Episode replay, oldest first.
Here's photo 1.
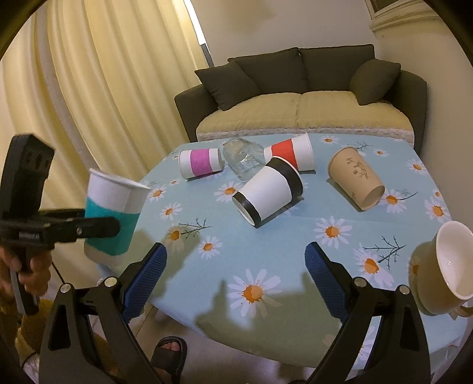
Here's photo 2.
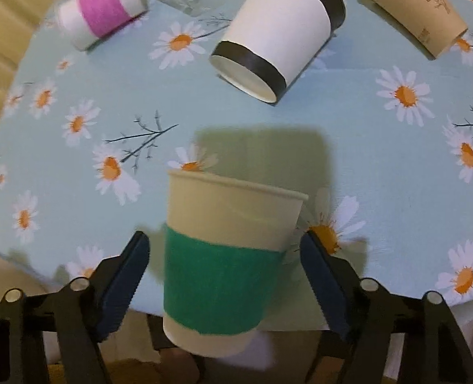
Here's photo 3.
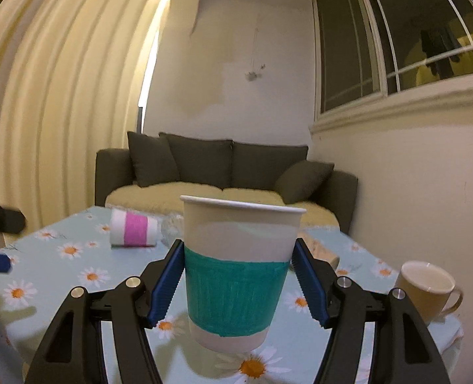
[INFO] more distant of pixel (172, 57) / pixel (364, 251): pixel (172, 57)
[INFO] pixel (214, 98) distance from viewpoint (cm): 146.0
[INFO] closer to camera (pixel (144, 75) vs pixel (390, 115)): pixel (390, 115)
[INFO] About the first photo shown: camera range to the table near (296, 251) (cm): 21.8
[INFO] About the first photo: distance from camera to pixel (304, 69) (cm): 93.9
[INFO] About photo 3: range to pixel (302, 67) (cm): 141.6
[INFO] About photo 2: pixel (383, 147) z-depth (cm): 15.4
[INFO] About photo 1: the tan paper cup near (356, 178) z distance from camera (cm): 21.4
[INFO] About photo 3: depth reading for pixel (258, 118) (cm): 149.4
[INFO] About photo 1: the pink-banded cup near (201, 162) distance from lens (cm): 39.6
